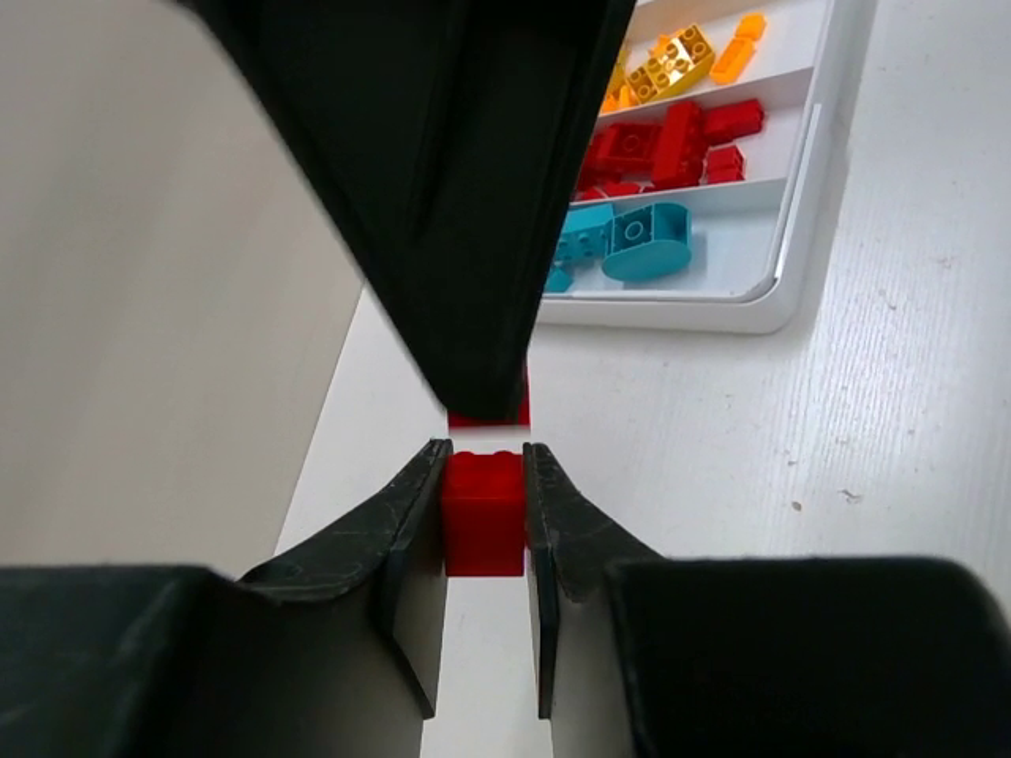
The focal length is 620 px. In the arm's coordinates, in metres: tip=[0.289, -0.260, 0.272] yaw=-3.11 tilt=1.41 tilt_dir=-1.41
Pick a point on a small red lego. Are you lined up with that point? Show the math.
Small red lego: pixel (482, 485)
Spot straight below the gripper: (800, 586)
Gap right in the picture: about 0.018 m, after correcting for the viewing angle (in raw pixels, the point is left of the landing spot)
Gap up in the picture: about -0.017 m, after correcting for the viewing angle (in raw pixels, the point is above the landing spot)
Picture right, in the arm's axes = (cos(yaw), sin(yaw)) = (cos(-3.11), sin(-3.11)) = (-1.000, -0.032)
Picture up, in the arm's axes = (-sin(yaw), cos(yaw)) = (0.032, -1.000)
Move = gap right * picture right + gap up * picture up = 0.018 * (-1.000, -0.032) + (-0.017) * (0.032, -1.000) = (-0.019, 0.016) m
New position = tip + move = (0.289, -0.260) + (-0.019, 0.016) = (0.270, -0.244) m
Distance to move = sqrt((-0.019)^2 + 0.016^2) = 0.025 m
Lined up (within 0.02 m)? 0.025 >= 0.02, so no
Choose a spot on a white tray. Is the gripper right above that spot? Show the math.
White tray: pixel (729, 277)
Spot straight below the gripper: (800, 586)
Gap right in the picture: about 0.001 m
Gap up in the picture: about 0.194 m
Picture right, in the arm's axes = (cos(yaw), sin(yaw)) = (cos(-3.11), sin(-3.11)) = (-1.000, -0.032)
Picture up, in the arm's axes = (-sin(yaw), cos(yaw)) = (0.032, -1.000)
Move = gap right * picture right + gap up * picture up = 0.001 * (-1.000, -0.032) + 0.194 * (0.032, -1.000) = (0.005, -0.194) m
New position = tip + move = (0.289, -0.260) + (0.005, -0.194) = (0.294, -0.454) m
Distance to move = sqrt(0.005^2 + (-0.194)^2) = 0.194 m
Lined up (within 0.02 m)? 0.194 >= 0.02, so no
